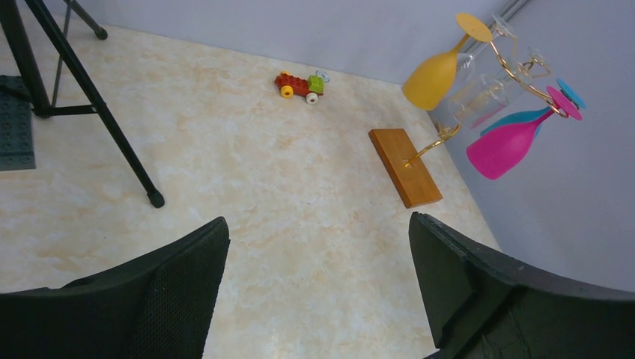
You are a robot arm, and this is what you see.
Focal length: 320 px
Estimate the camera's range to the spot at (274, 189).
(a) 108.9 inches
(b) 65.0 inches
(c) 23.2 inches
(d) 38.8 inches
(c) 23.2 inches
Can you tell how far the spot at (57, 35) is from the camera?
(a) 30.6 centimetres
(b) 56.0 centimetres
(a) 30.6 centimetres
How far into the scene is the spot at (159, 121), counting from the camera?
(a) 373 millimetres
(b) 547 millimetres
(b) 547 millimetres
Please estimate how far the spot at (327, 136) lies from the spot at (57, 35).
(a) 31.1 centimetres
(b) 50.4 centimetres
(b) 50.4 centimetres
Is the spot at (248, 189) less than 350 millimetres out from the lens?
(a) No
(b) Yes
(a) No
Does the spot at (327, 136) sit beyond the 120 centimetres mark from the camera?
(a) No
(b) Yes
(a) No
